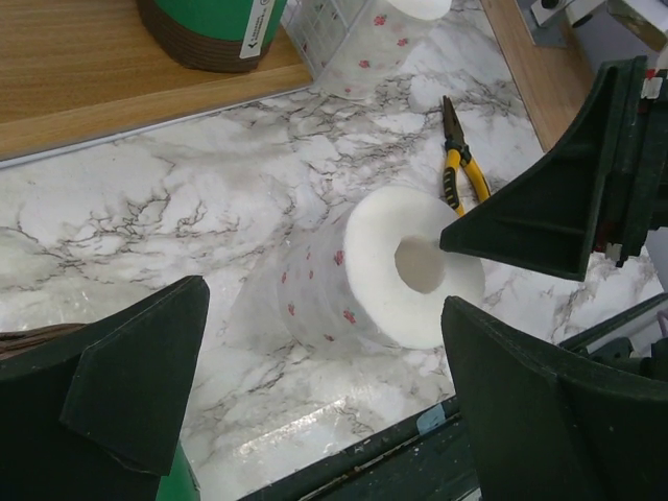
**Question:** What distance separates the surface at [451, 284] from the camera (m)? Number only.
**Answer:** 0.270

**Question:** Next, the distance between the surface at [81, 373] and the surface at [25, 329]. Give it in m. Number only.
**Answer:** 0.221

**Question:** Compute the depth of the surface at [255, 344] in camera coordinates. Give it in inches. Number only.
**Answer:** 12.3

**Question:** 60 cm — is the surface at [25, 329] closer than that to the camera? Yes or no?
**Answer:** Yes.

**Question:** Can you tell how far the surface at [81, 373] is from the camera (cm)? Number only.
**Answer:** 7.8

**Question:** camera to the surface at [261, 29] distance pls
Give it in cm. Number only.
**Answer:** 31.7

